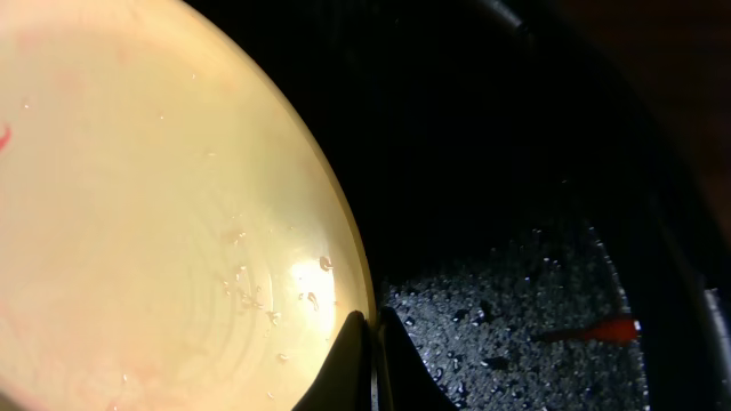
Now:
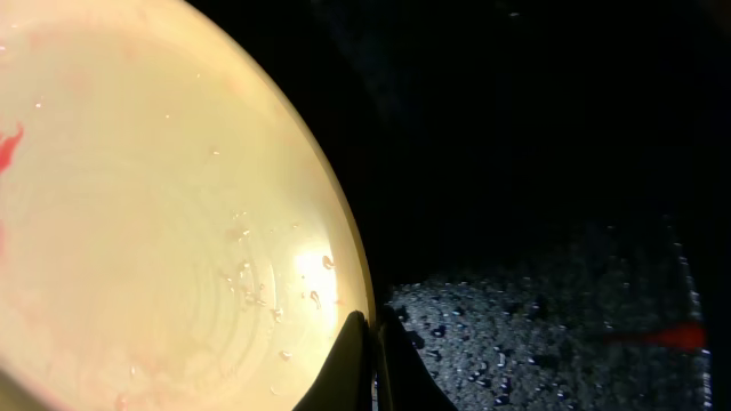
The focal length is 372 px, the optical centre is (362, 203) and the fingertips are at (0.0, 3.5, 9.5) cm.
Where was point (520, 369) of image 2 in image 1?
[473, 373]
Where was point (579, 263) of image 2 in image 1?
[515, 267]
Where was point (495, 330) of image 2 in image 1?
[445, 337]
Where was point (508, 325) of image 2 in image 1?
[457, 332]
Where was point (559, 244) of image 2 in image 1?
[498, 249]
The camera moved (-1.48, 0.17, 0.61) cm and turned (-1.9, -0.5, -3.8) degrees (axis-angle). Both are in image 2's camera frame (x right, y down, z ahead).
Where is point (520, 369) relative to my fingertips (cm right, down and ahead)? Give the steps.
Same point in image 1: (473, 373)
Lens distortion: small
With the camera's turn undone = (473, 373) rotated by (1.9, 0.5, 3.8) degrees = (464, 366)
Parallax in x = 464 - 520 = -56 px
Pixels from centre = 464 - 362 = 102 px
Depth = (focal length · move right - pixels from centre · move ahead) / parallax = (372 · (-1.48) - 102 · 0.61) / (-56) = (-550.56 - 62.22) / (-56) = -612.78 / (-56) = 10.9 cm
Right of the camera = (x - centre x) · depth / focal length = (520 - 362) · 10.9 / 372 = 4.6 cm
Down from the camera = (y - centre y) · depth / focal length = (369 - 203) · 10.9 / 372 = 4.9 cm
Offset = (right, down, depth) - fingertips = (4.6, 4.9, 10.9) - (0.0, 3.5, 9.5) = (4.6, 1.4, 1.4) cm
Is that point where the fingertips would close? no
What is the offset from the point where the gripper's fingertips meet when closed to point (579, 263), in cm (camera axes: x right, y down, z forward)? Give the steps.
Same point in image 1: (515, 267)
Lens distortion: small
With the camera's turn undone = (515, 267) rotated by (1.9, 0.5, 3.8) degrees = (514, 265)
Parallax in x = 514 - 579 = -65 px
Pixels from centre = 514 - 362 = 152 px
Depth = (focal length · move right - pixels from centre · move ahead) / parallax = (372 · (-1.48) - 152 · 0.61) / (-65) = (-550.56 - 92.72) / (-65) = -643.28 / (-65) = 9.9 cm
Right of the camera = (x - centre x) · depth / focal length = (579 - 362) · 9.9 / 372 = 5.8 cm
Down from the camera = (y - centre y) · depth / focal length = (263 - 203) · 9.9 / 372 = 1.6 cm
Offset = (right, down, depth) - fingertips = (5.8, 1.6, 9.9) - (0.0, 3.5, 9.5) = (5.8, -1.9, 0.4) cm
Is that point where the fingertips would close? no
